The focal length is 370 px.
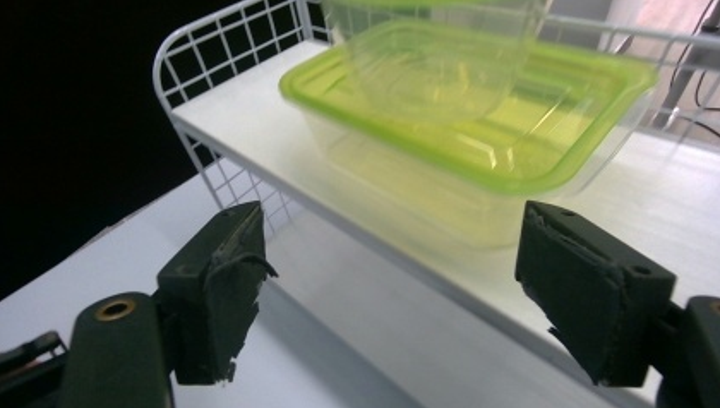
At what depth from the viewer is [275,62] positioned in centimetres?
33.5

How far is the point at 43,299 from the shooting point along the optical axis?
0.438 m

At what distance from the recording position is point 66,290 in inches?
17.40

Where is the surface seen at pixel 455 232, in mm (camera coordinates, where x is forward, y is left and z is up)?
(173, -44, -13)

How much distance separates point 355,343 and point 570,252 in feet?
0.943

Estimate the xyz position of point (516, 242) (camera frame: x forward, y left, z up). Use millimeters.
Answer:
(165, -70, -17)

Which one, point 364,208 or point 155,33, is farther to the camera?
point 155,33

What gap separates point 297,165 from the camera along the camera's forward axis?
0.225m

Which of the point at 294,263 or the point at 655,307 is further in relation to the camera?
the point at 294,263

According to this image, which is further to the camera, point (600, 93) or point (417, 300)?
point (417, 300)

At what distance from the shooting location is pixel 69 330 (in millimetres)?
404

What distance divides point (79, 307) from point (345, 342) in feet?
1.046

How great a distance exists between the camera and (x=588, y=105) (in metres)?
0.170

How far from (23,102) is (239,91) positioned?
0.699 metres

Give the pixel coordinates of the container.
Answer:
(477, 127)

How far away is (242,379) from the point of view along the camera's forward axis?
342mm

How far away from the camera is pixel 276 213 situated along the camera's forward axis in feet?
1.584
